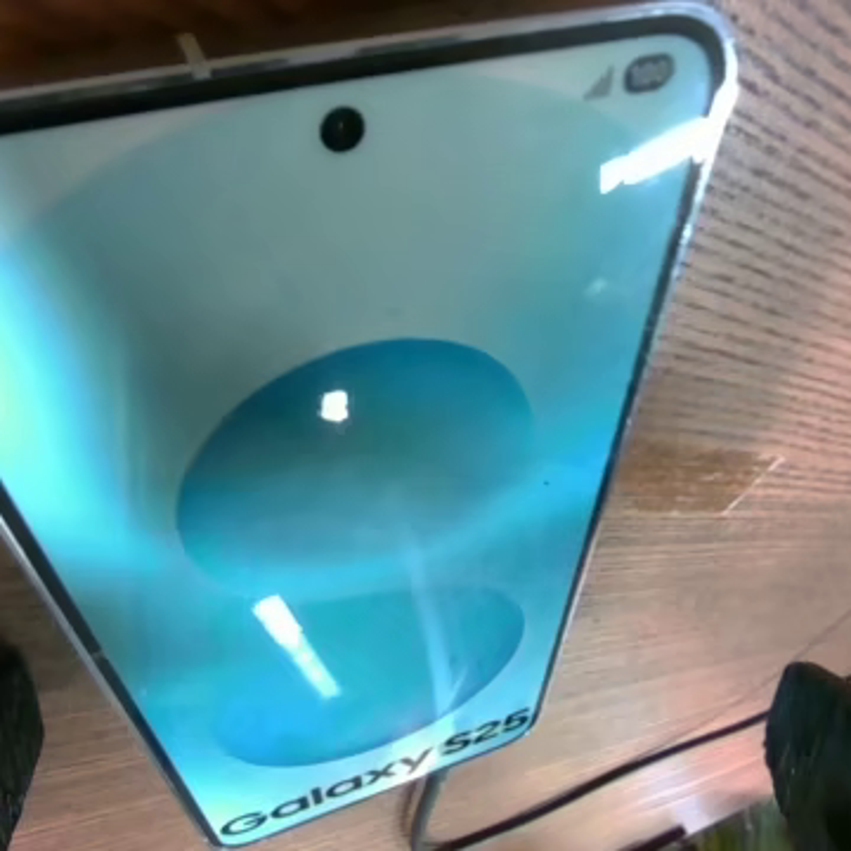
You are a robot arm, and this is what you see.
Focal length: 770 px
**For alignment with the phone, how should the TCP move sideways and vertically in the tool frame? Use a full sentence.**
The sideways and vertical offset from the gripper's axis to the phone is 1.2cm to the left and 5.5cm up.

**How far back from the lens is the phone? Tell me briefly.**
The phone has a depth from the camera of 6.2cm.

